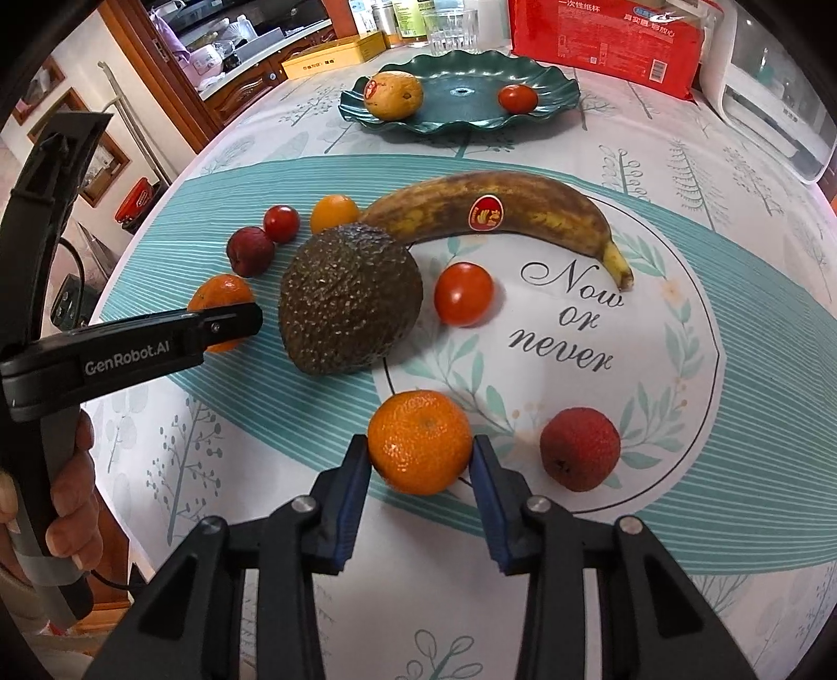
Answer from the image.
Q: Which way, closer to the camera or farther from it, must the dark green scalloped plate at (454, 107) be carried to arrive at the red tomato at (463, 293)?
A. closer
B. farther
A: A
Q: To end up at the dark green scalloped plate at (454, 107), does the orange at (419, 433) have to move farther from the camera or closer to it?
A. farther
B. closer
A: A
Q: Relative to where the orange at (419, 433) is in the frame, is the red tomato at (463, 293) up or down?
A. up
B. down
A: A
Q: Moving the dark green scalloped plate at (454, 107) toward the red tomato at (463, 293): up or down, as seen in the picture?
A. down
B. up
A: A
